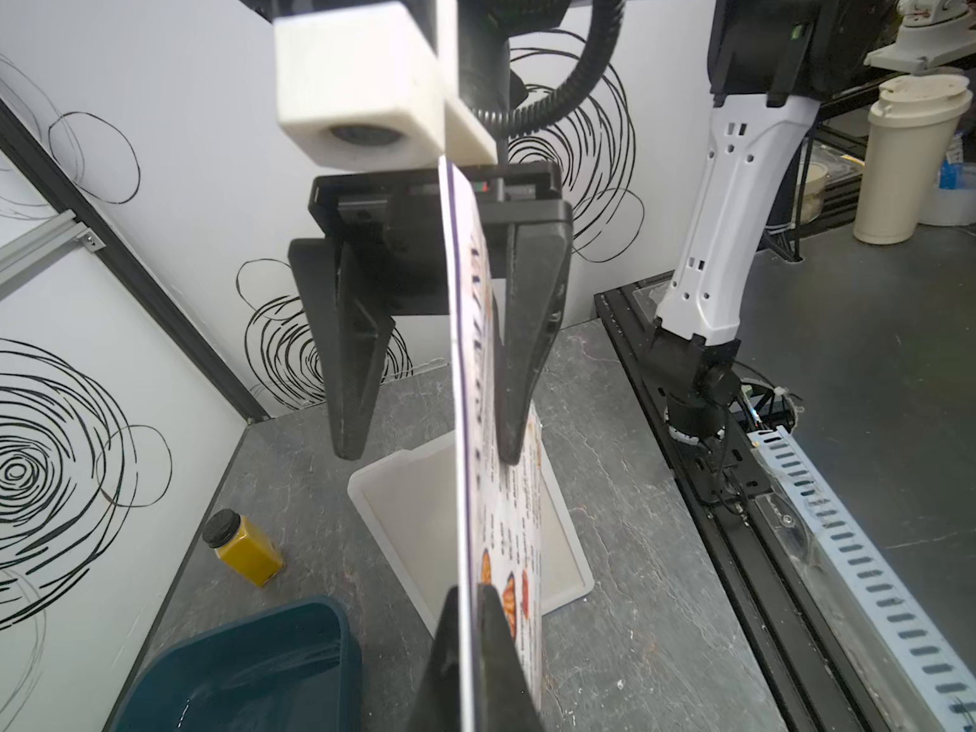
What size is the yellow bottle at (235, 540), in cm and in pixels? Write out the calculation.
True span: about 11.1 cm
Edges: (211, 517), (273, 575)
Span in pixels = sqrt((273 - 211)^2 + (575 - 517)^2) = 85 px
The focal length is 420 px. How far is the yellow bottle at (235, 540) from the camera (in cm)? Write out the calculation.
Distance = focal length * true span / span in pixels = 420 * 11.1 / 85 = 54.8 cm
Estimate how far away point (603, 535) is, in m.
0.469
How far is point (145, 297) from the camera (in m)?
0.716
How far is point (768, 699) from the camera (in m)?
0.336
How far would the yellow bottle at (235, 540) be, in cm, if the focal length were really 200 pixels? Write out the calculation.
Distance = focal length * true span / span in pixels = 200 * 11.1 / 85 = 26.1 cm
